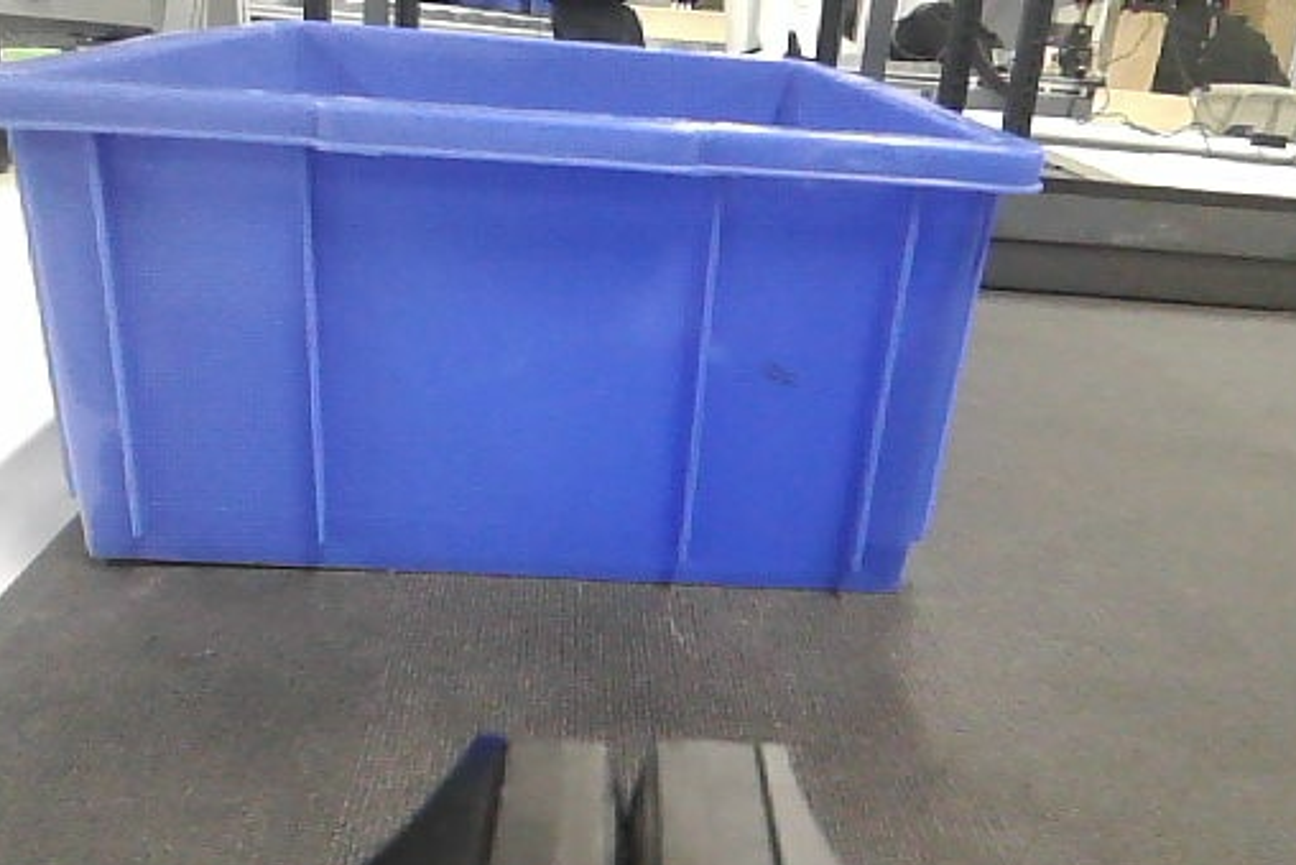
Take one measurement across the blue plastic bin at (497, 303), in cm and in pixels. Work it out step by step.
True span ≈ 32.3 cm
Edges: (36, 284), (971, 324)
Span in pixels = √((971 − 36)² + (324 − 284)²) = 936 px
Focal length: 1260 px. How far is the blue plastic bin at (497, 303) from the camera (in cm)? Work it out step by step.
Depth = focal length × true span ÷ span in pixels = 1260 × 32.3 ÷ 936 = 43.5 cm
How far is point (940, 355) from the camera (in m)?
0.466
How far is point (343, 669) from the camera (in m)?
0.410
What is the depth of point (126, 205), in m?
0.404
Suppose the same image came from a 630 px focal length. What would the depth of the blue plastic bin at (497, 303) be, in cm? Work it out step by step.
Depth = focal length × true span ÷ span in pixels = 630 × 32.3 ÷ 936 = 21.7 cm
